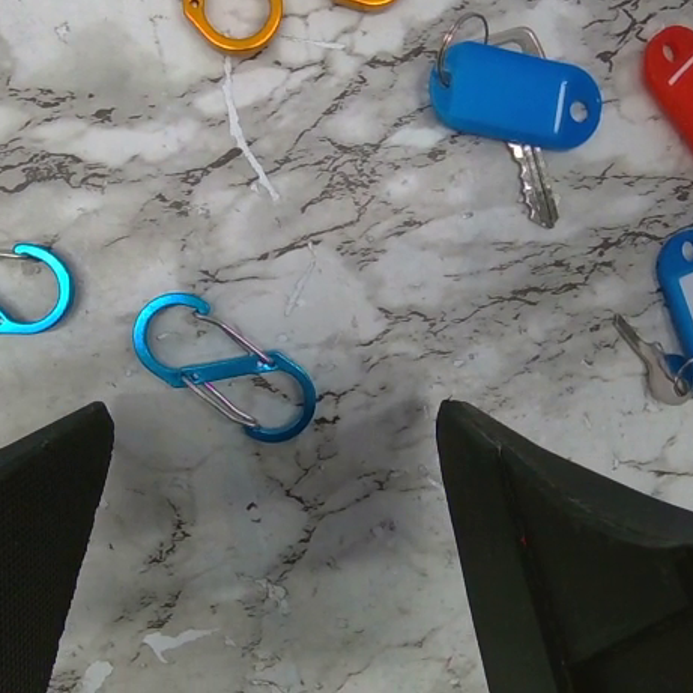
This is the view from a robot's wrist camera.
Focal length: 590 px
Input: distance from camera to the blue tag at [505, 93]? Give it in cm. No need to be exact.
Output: approximately 15 cm
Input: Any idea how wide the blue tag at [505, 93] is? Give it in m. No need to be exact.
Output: approximately 0.02 m
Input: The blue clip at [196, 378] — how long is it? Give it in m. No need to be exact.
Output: approximately 0.05 m
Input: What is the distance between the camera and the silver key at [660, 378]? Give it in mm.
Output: approximately 169 mm
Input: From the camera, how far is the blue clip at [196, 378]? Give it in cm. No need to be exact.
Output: approximately 15 cm
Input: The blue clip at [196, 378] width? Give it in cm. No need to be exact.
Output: approximately 2 cm
